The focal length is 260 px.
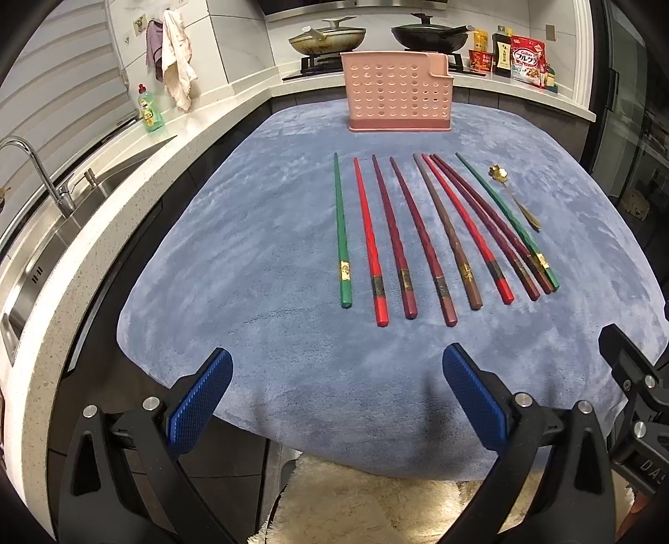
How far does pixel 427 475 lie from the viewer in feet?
0.36

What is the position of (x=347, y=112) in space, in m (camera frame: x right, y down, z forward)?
(0.027, -0.347, 0.485)

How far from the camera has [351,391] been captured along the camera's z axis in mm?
146

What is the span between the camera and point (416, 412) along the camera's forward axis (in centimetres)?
13.1

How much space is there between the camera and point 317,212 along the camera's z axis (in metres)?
0.26

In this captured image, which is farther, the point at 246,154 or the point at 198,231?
the point at 246,154

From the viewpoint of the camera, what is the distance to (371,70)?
0.31 meters

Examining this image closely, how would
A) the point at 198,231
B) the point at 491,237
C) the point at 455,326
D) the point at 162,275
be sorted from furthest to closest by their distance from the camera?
the point at 198,231, the point at 162,275, the point at 491,237, the point at 455,326

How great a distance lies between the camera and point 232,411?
14.6 cm

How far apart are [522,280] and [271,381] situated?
0.685 ft

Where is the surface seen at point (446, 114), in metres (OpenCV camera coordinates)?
(0.193, -0.272, 0.357)

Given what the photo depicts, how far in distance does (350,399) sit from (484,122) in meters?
0.57

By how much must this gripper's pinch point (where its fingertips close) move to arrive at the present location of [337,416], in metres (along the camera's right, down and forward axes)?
(0.001, 0.052, 0.007)

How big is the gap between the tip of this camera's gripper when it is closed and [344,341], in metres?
0.04

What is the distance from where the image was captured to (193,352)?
17.4 cm

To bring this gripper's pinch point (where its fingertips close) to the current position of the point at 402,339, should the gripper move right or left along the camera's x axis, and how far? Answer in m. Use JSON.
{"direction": "right", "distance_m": 0.045}

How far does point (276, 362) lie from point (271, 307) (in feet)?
0.15

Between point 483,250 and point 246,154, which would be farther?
point 246,154

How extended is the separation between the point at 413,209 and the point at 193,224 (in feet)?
0.84

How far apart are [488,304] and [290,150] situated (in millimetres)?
351

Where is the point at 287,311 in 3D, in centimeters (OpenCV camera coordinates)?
(-3.6, 3.0, 18.8)

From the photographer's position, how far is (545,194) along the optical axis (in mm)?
243

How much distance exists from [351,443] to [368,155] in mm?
331

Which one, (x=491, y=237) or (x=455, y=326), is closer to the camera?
(x=455, y=326)

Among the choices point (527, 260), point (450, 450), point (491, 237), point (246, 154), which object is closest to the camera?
point (450, 450)

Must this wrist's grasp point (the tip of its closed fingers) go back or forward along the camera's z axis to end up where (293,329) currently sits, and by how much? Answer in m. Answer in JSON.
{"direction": "forward", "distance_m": 0.048}

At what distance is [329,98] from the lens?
2.339 feet
